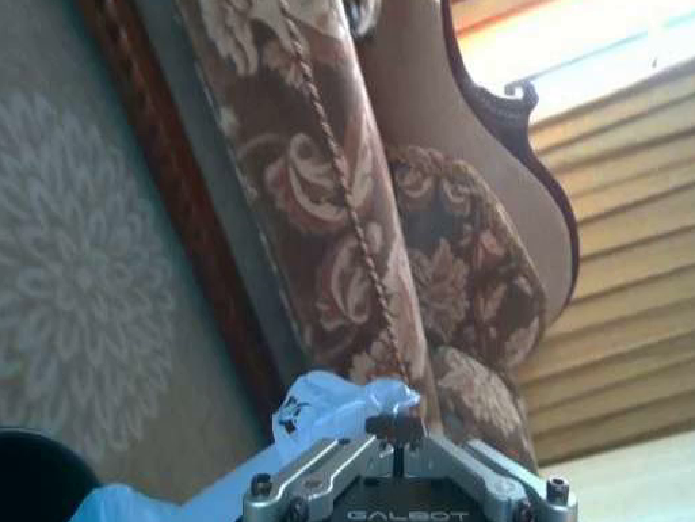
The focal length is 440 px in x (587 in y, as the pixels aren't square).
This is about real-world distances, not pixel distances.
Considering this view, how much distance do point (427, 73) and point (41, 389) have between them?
50.79 inches

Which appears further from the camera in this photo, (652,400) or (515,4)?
(652,400)

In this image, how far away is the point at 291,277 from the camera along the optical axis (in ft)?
2.573

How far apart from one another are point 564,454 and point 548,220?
2049mm

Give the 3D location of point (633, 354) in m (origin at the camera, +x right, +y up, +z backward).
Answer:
(1.882, -0.461, -2.773)

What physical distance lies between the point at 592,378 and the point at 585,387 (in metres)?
0.068

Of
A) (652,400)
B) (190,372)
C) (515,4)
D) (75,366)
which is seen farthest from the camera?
(652,400)

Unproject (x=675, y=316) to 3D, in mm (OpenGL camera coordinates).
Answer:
(2063, -262, -2639)

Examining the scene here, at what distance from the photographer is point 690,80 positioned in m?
2.118

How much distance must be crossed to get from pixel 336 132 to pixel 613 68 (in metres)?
1.972

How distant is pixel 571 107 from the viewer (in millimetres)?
2172

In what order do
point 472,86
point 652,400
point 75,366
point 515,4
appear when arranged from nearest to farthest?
point 75,366
point 472,86
point 515,4
point 652,400

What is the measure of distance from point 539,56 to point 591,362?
1.626m

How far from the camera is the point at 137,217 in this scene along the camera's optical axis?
0.880 metres

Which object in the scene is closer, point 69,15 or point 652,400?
point 69,15

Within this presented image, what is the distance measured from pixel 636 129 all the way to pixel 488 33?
90.3 centimetres

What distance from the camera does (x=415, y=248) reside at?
1.407 metres

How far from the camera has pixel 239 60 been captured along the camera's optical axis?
2.183 ft

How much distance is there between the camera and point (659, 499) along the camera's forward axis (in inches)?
90.85

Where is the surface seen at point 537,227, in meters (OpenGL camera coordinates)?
(0.783, 0.105, -1.779)

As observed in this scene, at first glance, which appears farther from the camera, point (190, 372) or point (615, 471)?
point (615, 471)

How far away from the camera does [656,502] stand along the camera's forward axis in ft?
7.543

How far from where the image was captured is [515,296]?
1.594 metres
